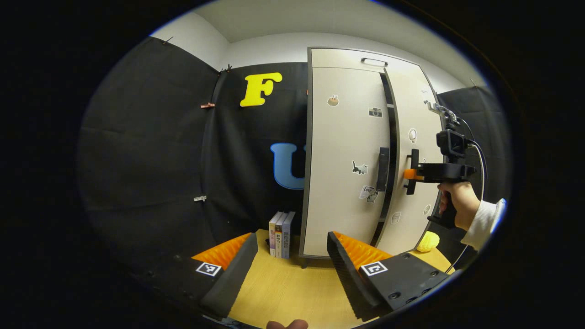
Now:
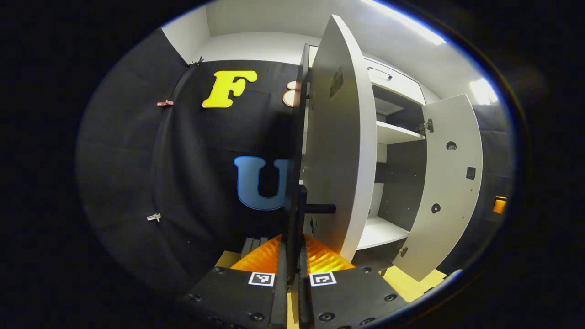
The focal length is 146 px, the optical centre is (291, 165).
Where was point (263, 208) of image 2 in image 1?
[295, 187]
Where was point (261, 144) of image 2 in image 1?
[293, 132]
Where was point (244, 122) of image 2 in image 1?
[276, 116]
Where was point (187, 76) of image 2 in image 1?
[222, 82]
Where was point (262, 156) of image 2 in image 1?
[294, 142]
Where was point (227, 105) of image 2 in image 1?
[261, 103]
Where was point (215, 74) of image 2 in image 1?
[246, 78]
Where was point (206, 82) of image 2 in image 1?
[240, 86]
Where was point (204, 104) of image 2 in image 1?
[241, 104]
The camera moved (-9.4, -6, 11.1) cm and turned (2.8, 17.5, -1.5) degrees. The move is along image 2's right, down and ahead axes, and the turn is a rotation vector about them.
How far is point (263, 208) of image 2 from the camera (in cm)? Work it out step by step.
Match in image 1: (295, 187)
Lens distortion: too large to triangulate
Estimated depth ~ 71.5 cm
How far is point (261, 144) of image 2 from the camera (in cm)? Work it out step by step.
Match in image 1: (293, 132)
Lens distortion: too large to triangulate
Estimated depth ~ 70.3 cm
